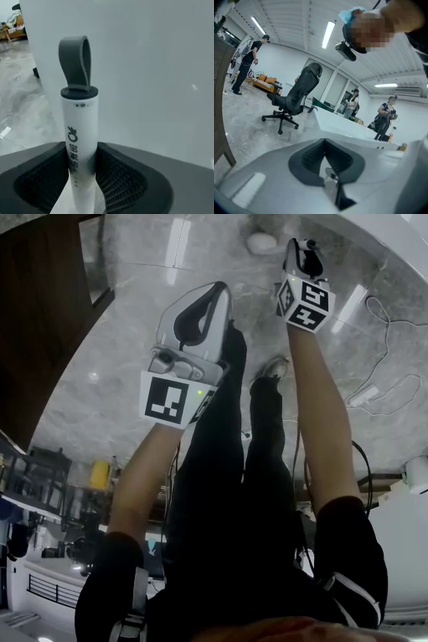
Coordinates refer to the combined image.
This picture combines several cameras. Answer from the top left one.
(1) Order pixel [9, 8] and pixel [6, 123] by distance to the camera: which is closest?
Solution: pixel [6, 123]
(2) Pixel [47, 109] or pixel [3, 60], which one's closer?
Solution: pixel [47, 109]
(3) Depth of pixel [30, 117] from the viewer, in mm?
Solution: 673
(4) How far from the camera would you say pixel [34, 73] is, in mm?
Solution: 976
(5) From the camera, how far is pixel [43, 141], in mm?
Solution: 561
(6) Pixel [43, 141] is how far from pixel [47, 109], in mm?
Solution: 226
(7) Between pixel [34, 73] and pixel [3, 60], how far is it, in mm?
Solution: 1110
